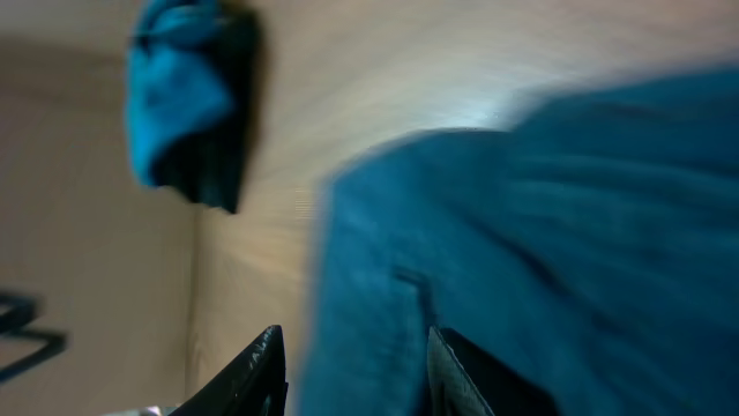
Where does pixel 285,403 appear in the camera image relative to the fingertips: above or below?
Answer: below
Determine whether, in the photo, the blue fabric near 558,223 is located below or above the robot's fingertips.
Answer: above
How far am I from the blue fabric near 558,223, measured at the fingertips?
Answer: 0.073 m
